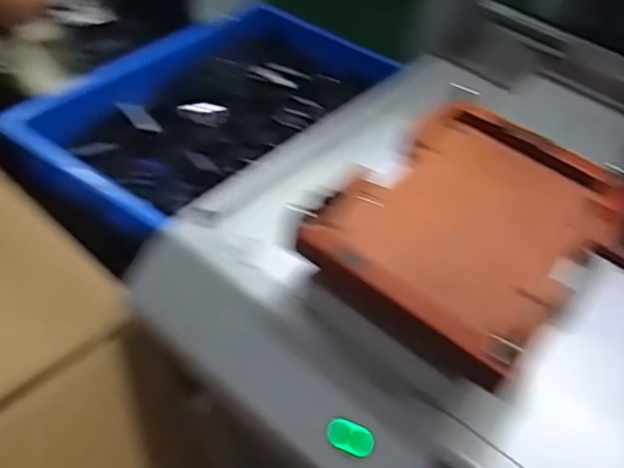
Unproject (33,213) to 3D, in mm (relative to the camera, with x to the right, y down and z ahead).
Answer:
(-281, -21, 563)

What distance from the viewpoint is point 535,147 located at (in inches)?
16.67

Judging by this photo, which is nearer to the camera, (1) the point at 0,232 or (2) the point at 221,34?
(1) the point at 0,232

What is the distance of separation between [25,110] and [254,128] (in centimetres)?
25.1

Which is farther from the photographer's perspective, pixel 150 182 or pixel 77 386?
pixel 150 182

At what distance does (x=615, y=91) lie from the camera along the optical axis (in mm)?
531

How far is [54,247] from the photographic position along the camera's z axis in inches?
23.02

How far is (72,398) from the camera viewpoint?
0.408 meters

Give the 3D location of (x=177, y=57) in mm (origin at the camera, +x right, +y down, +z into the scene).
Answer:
(-174, -228, 716)

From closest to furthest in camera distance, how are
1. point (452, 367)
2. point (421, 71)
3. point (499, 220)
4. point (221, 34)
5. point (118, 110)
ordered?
point (452, 367)
point (499, 220)
point (421, 71)
point (118, 110)
point (221, 34)

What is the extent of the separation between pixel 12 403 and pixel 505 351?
32.8cm

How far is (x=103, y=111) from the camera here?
65.3 centimetres

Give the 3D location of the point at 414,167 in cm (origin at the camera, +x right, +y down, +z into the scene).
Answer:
(7.6, -4.9, 40.4)

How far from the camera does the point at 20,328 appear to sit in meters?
0.590

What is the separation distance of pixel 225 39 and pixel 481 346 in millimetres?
613

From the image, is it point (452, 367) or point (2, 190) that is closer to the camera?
point (452, 367)

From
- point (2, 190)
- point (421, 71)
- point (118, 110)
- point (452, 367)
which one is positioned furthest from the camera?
point (118, 110)

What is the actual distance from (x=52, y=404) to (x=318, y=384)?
197 millimetres

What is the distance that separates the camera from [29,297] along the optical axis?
0.587m

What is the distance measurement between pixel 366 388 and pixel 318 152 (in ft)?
0.731

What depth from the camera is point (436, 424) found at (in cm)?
32.7

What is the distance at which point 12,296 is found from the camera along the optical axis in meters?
0.579

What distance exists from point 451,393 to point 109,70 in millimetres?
543
